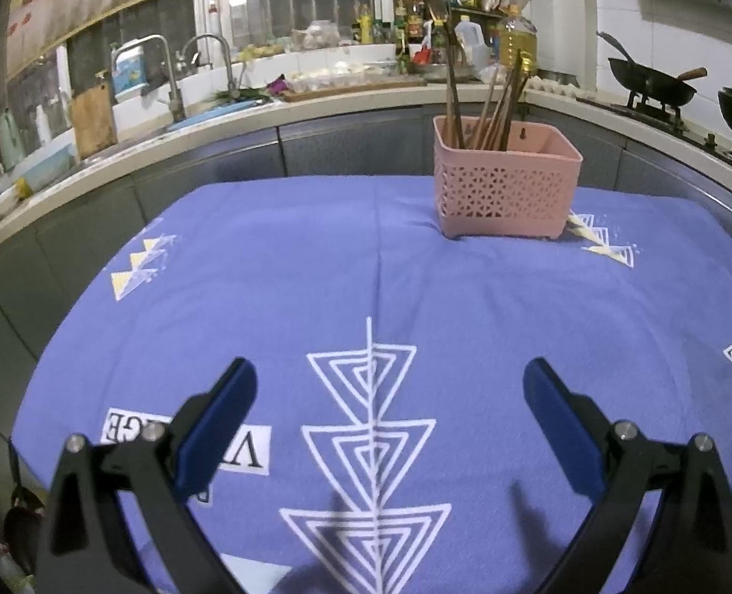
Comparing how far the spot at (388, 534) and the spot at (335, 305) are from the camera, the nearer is the spot at (388, 534).
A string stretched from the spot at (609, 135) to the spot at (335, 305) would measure 82 centimeters.
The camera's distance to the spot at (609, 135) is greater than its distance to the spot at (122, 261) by 20 centimeters.
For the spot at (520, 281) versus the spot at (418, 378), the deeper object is the spot at (520, 281).
